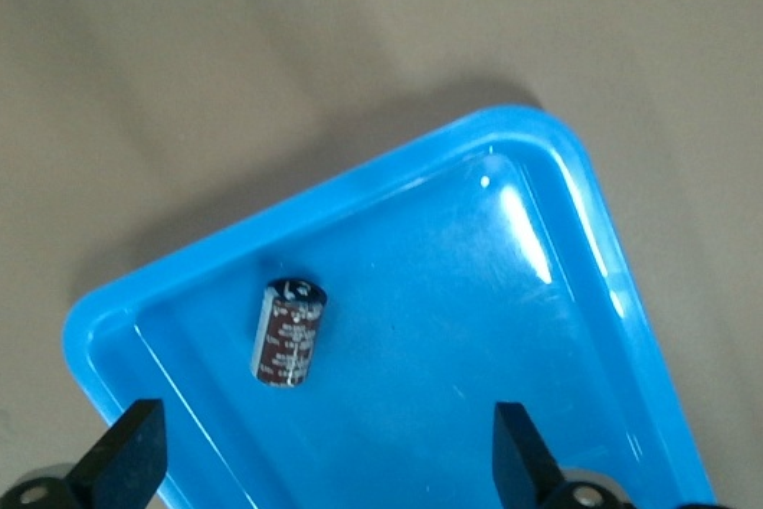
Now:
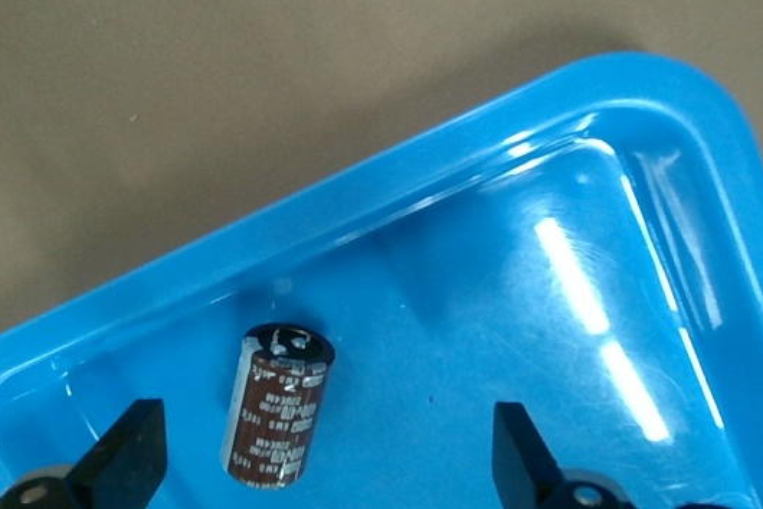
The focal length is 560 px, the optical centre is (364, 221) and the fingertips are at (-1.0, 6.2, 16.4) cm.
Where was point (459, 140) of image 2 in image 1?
[411, 155]
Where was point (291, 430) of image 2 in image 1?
[299, 348]
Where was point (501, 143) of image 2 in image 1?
[437, 160]
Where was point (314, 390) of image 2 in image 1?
[313, 321]
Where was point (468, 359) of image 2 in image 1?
[418, 300]
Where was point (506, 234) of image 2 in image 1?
[444, 216]
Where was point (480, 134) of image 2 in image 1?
[425, 152]
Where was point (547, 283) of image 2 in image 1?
[471, 249]
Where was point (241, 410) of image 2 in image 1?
[265, 335]
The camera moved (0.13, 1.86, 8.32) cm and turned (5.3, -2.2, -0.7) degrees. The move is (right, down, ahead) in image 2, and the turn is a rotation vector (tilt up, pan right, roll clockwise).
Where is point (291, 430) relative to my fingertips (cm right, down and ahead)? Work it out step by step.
Same point in image 1: (299, 348)
Lens distortion: small
Without the rotation = (299, 348) rotated by (-5.3, 2.2, 0.7) degrees = (317, 402)
Disparity in y = 402 - 430 = -28 px
Pixels from centre = 402 - 221 = 181 px
Depth = (focal length * move down - pixels from centre * move ahead) / disparity = (560 * 1.86 - 181 * 8.32) / (-28) = (1041.6 - 1505.92) / (-28) = -464.32 / (-28) = 16.6 cm
Right of the camera = (x - centre x) * depth / focal length = (291 - 364) * 16.6 / 560 = -2.2 cm
Down from the camera = (y - centre y) * depth / focal length = (430 - 221) * 16.6 / 560 = 6.2 cm
From the fingertips = (right, down, depth) - fingertips = (-2.2, 6.2, 16.6) - (-1.0, 6.2, 16.4) = (-1.2, 0.0, 0.2) cm
Between the fingers? yes
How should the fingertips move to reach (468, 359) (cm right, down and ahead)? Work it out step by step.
Same point in image 1: (418, 300)
Lens distortion: small
Without the rotation = (418, 300) rotated by (-5.3, 2.2, 0.7) degrees = (440, 355)
Disparity in x = 440 - 468 = -28 px
Pixels from centre = 440 - 364 = 76 px
Depth = (focal length * move right - pixels from centre * move ahead) / disparity = (560 * 0.13 - 76 * 8.32) / (-28) = (72.8 - 632.32) / (-28) = -559.52 / (-28) = 20.0 cm
Right of the camera = (x - centre x) * depth / focal length = (468 - 364) * 20.0 / 560 = 3.7 cm
Down from the camera = (y - centre y) * depth / focal length = (359 - 221) * 20.0 / 560 = 4.9 cm
From the fingertips = (right, down, depth) - fingertips = (3.7, 4.9, 20.0) - (-1.0, 6.2, 16.4) = (4.7, -1.3, 3.6) cm
Between the fingers? no
